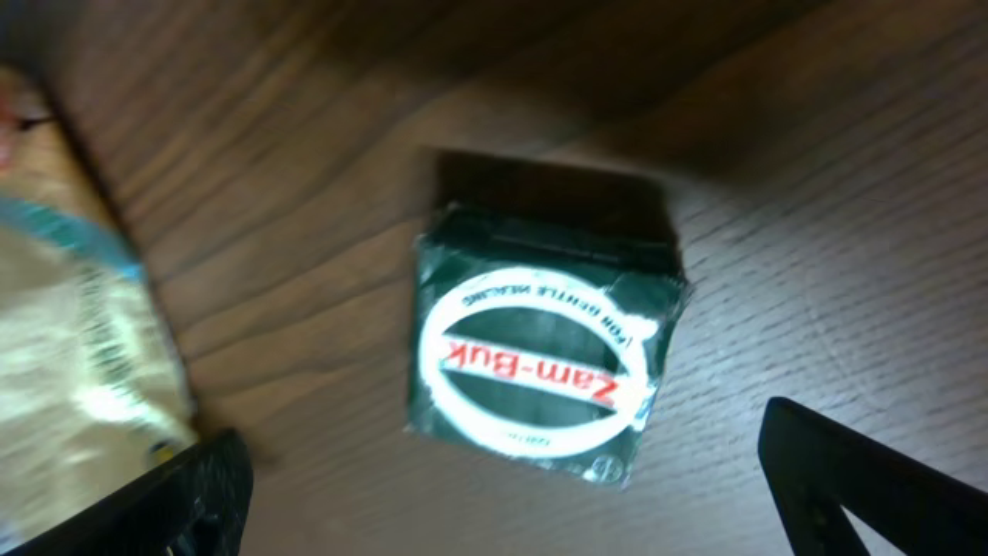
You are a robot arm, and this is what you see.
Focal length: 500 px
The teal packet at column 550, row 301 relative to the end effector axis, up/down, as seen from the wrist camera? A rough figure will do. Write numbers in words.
nineteen millimetres up
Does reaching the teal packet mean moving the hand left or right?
right
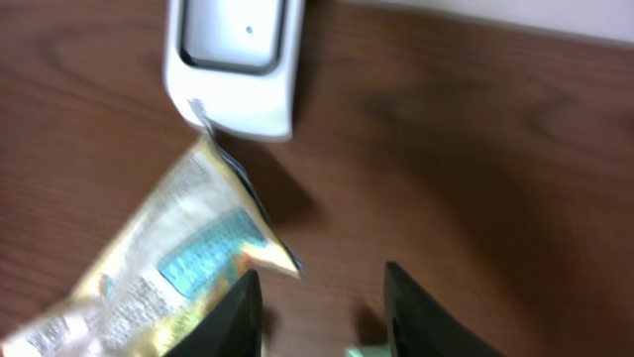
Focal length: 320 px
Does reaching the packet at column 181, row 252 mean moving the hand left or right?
left
